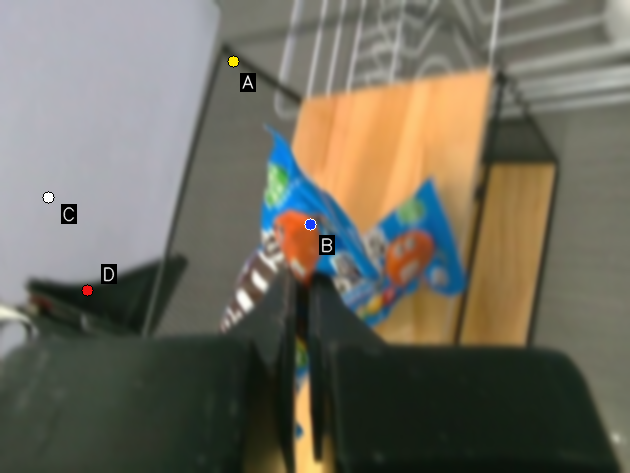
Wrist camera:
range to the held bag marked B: 13 centimetres
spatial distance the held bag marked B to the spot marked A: 19 centimetres
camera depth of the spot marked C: 65 centimetres
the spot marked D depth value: 32 centimetres
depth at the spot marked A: 28 centimetres
